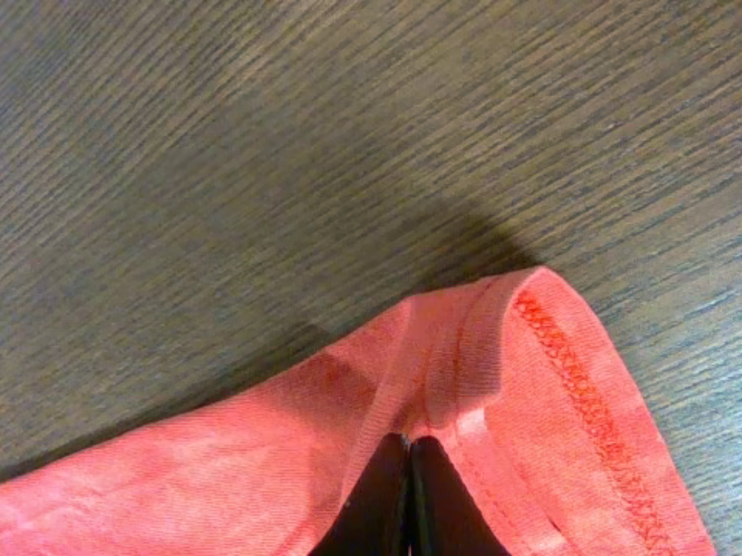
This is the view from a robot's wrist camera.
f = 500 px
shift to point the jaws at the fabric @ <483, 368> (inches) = right 0.6, up 0.3
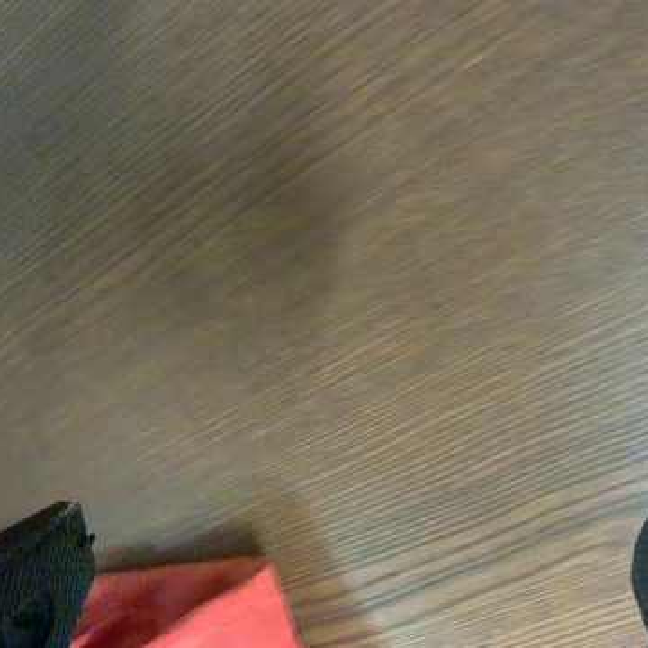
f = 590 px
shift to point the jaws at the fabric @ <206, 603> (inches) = left 2.6, down 5.4
